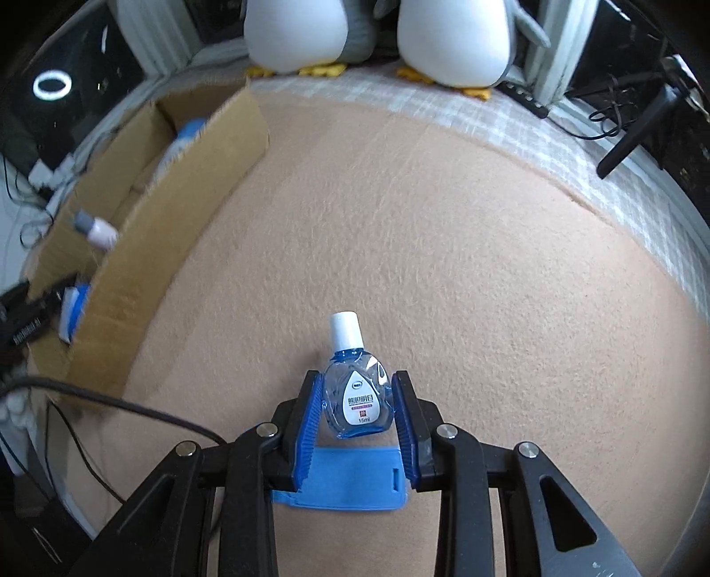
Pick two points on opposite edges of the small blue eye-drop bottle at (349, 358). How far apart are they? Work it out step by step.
Physical size ≈ 5.7 cm
Opposite edges: (341, 312), (364, 434)
Size in pixels = √((364 - 341)² + (434 - 312)²) = 124 px
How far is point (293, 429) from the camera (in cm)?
7.7
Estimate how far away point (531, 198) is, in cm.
16.4
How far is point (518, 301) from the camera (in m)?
0.144
